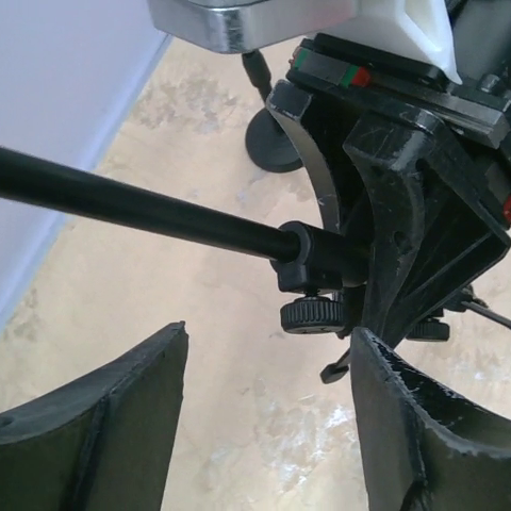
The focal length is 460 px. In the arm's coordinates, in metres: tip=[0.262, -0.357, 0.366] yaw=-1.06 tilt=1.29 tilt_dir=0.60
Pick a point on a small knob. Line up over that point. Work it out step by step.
Small knob: at (313, 314)
Going straight down, the gripper lands at: (380, 427)
Gap right in the picture ≈ 0.015 m, ignoring height (the point only appears left of the landing spot because of the viewpoint)
Gap up in the picture ≈ 0.005 m
Picture right, in the arm's axes = (cos(yaw), sin(yaw)) = (cos(-1.06), sin(-1.06)) = (0.489, -0.872)
Picture up, in the arm's axes = (-sin(yaw), cos(yaw)) = (0.872, 0.489)
Move = gap right × picture right + gap up × picture up = 0.015 × (0.489, -0.872) + 0.005 × (0.872, 0.489) = (0.012, -0.011) m
Goal = tip + move = (0.262, -0.357) + (0.012, -0.011) = (0.274, -0.368) m
Distance to move = √(0.012² + (-0.011)²) = 0.016 m
Already lined up (within 0.02 m)? 0.016 < 0.02, so yes
